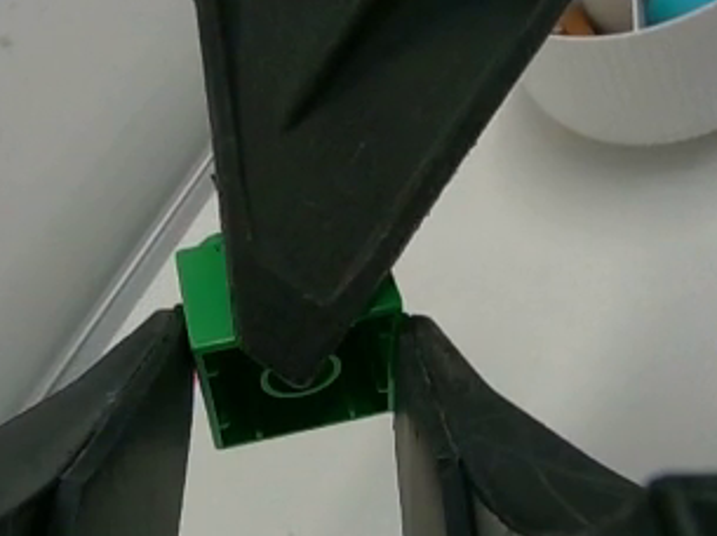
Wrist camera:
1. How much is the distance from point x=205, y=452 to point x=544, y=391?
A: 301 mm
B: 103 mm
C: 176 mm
C
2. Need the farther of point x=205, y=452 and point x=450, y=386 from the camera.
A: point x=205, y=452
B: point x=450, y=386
A
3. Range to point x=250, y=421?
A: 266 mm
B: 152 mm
B
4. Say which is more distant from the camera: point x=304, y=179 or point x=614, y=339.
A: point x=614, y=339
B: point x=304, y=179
A
